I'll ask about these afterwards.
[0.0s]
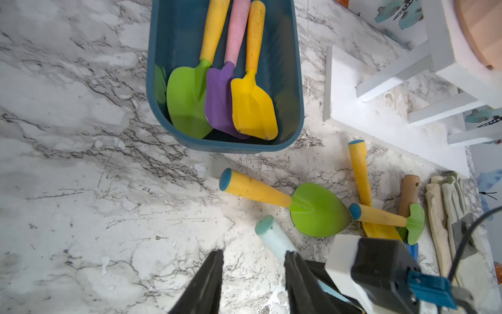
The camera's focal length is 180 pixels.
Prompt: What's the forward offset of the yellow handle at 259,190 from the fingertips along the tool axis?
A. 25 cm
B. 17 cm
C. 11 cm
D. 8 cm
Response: C. 11 cm

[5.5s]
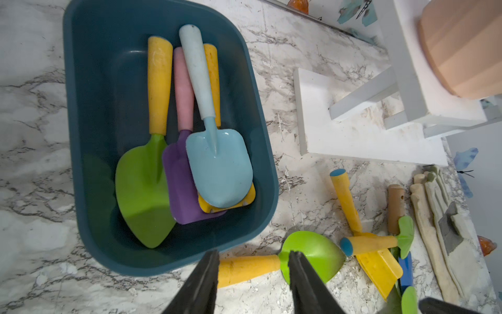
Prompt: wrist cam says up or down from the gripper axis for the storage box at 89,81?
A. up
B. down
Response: A. up

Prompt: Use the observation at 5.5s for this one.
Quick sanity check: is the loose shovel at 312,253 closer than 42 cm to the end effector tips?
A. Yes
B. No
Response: A. Yes

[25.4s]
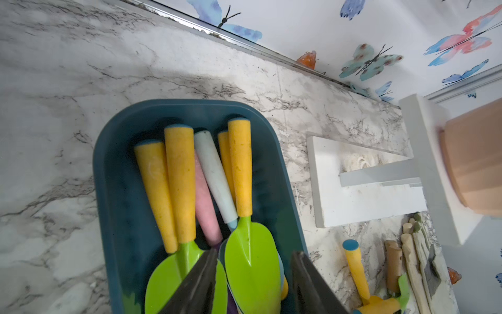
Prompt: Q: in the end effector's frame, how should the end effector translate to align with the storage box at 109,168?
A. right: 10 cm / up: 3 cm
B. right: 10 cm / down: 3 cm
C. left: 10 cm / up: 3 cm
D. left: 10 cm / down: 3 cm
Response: C. left: 10 cm / up: 3 cm

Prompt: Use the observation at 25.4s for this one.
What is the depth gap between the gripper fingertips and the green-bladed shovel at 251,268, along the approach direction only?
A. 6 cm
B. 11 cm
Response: A. 6 cm

